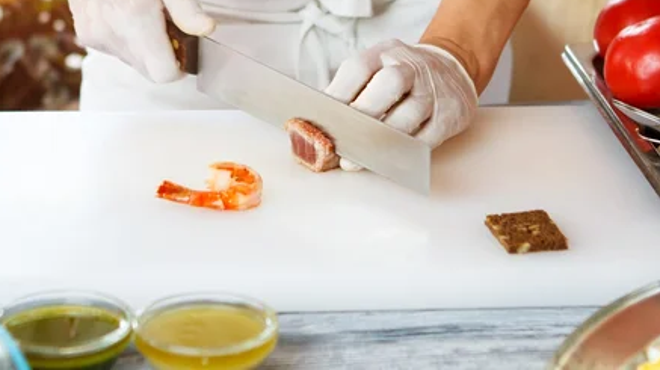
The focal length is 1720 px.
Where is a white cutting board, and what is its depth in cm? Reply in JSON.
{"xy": [301, 221], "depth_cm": 115.2}
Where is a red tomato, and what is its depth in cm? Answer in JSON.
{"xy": [651, 61], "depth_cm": 123.0}
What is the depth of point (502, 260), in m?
1.102
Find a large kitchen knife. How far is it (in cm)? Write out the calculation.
Location: (301, 104)
Endpoints: (171, 41), (428, 171)
Span in the image = sqrt((428 - 171)^2 + (171 - 41)^2) = 288 px
Actual span ≈ 20.6 cm
Depth = focal length * actual span / span in the image = 1720 * 20.6 / 288 = 123.0 cm
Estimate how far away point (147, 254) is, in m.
1.108
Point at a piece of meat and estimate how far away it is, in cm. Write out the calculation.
Location: (311, 145)
Endpoints: (289, 120), (333, 168)
Span in the image = sqrt((333 - 289)^2 + (168 - 120)^2) = 65 px
Actual span ≈ 4.6 cm
Depth = focal length * actual span / span in the image = 1720 * 4.6 / 65 = 121.7 cm
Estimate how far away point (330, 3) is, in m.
1.431
